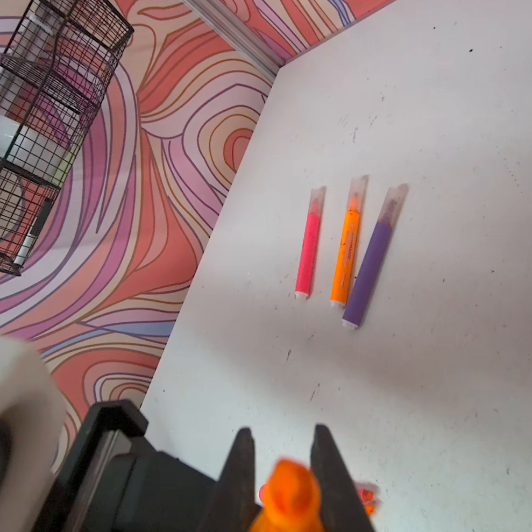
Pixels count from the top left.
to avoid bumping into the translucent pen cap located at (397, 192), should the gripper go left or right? left
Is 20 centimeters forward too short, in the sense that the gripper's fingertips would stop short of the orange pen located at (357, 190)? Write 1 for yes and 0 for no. 1
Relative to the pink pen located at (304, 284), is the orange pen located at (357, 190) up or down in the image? up
